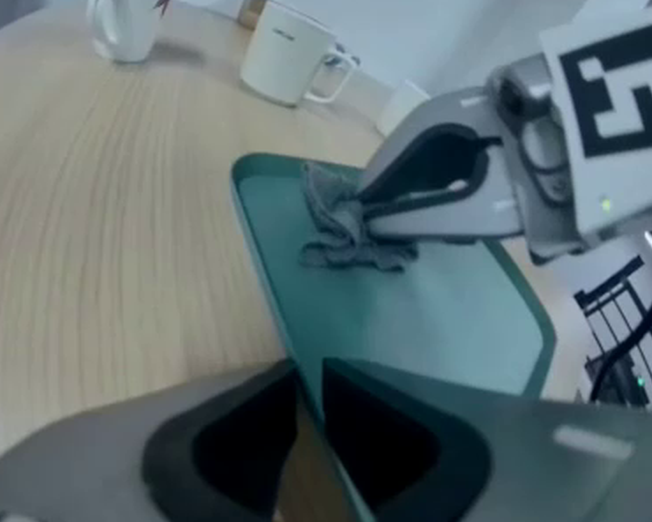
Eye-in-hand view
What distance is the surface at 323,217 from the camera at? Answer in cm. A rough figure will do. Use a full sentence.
In camera coordinates, the surface at 323,217 has a depth of 16 centimetres.
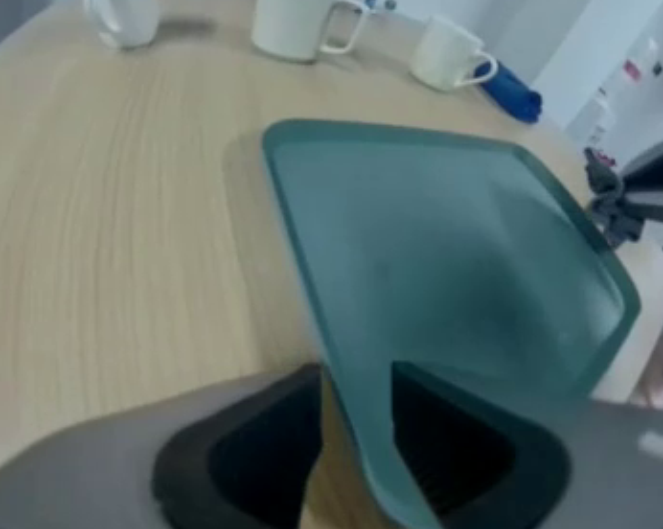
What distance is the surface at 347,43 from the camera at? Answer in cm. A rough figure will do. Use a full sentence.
In camera coordinates, the surface at 347,43 has a depth of 37 centimetres.
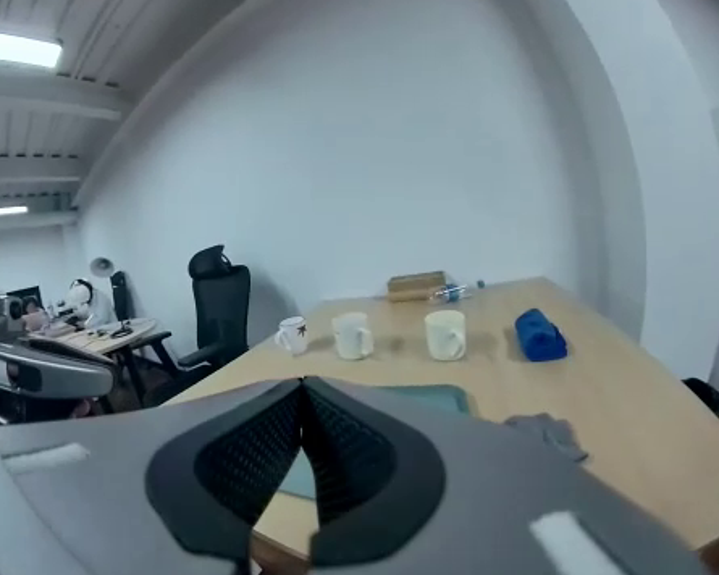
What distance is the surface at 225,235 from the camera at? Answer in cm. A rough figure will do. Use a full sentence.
In camera coordinates, the surface at 225,235 has a depth of 135 centimetres.
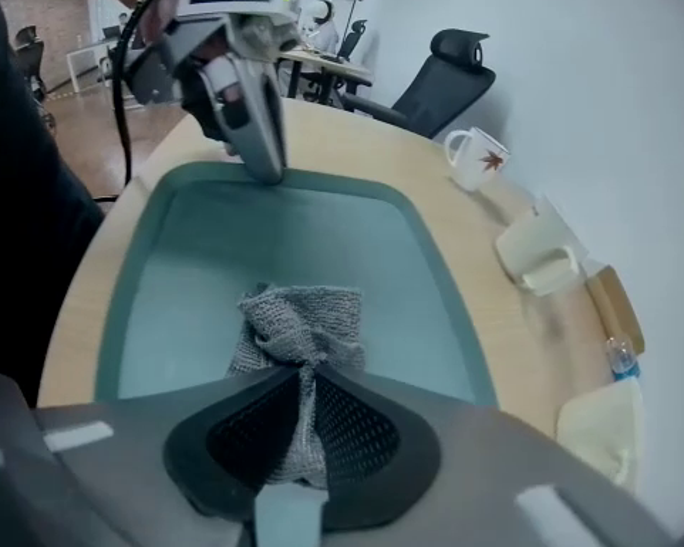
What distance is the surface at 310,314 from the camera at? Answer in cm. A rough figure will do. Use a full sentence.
In camera coordinates, the surface at 310,314 has a depth of 12 centimetres.
